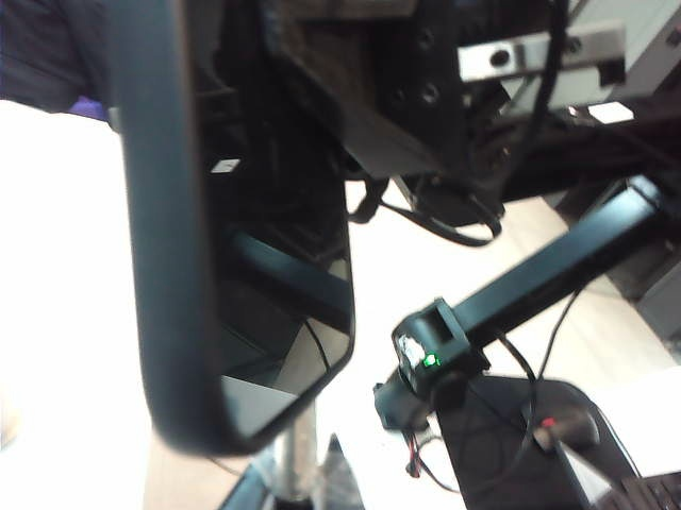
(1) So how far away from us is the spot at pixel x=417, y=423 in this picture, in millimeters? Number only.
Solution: 511
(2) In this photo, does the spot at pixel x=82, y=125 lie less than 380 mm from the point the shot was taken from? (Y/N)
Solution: N
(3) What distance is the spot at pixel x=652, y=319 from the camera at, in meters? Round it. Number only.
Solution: 3.18
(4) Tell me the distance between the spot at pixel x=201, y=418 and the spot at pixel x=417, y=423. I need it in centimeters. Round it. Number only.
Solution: 48
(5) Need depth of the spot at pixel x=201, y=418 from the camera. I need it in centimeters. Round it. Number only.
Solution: 6
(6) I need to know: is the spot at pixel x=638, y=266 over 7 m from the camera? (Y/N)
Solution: N
